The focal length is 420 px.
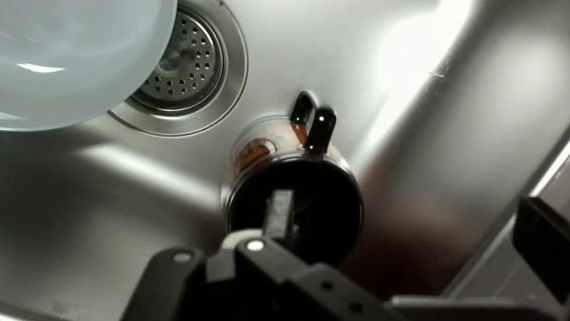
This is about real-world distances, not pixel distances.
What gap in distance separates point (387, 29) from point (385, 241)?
0.187 m

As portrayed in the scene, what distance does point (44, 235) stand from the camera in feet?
1.145

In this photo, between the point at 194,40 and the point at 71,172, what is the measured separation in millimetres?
140

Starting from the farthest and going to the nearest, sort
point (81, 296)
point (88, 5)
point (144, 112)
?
point (81, 296), point (144, 112), point (88, 5)

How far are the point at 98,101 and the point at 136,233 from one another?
0.432ft

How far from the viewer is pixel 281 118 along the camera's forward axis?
0.345 m

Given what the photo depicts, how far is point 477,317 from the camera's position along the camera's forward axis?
0.292 ft

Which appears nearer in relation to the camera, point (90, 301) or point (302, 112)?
point (302, 112)

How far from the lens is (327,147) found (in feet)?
0.852

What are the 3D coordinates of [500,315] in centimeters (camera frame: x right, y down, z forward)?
(4.8, 3.5, 8.9)

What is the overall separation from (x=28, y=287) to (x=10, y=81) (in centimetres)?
17.4

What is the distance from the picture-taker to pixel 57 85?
0.299 m

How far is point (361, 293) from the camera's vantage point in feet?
0.292

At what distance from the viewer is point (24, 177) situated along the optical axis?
1.090ft

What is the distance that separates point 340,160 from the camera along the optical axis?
0.271 m

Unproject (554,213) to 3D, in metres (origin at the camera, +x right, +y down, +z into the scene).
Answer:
(0.091, 0.018, 0.134)

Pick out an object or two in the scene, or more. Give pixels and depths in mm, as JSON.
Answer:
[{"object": "mug", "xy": [326, 200], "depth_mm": 258}, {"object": "drain", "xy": [178, 61], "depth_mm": 324}]
